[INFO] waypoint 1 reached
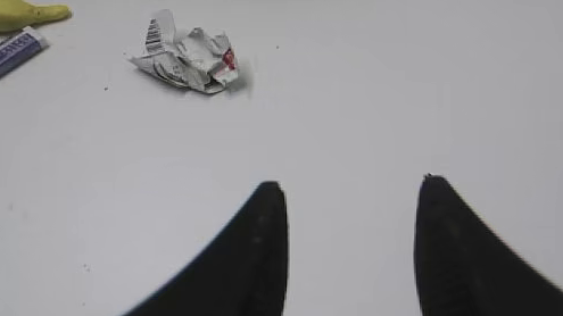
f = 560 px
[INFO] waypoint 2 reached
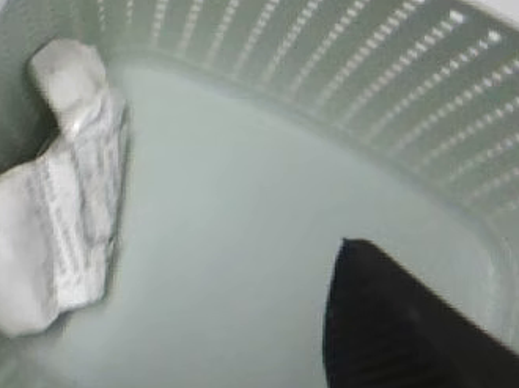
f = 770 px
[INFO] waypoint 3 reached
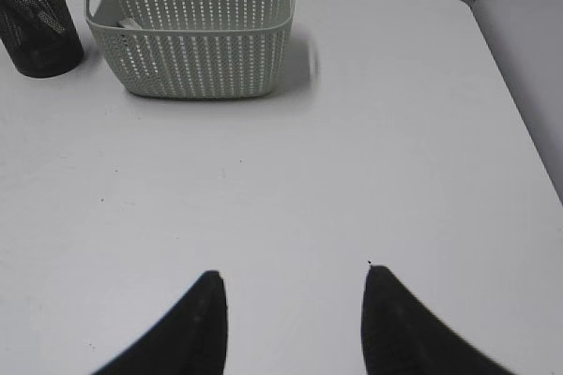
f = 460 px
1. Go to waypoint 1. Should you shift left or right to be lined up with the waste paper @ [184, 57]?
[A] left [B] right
[A]
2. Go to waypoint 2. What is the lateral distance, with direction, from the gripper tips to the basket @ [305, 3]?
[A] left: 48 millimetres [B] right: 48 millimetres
[B]
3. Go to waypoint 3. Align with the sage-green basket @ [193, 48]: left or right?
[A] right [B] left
[B]
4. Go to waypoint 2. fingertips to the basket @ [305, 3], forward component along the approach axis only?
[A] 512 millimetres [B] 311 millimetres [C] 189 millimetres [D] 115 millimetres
[D]
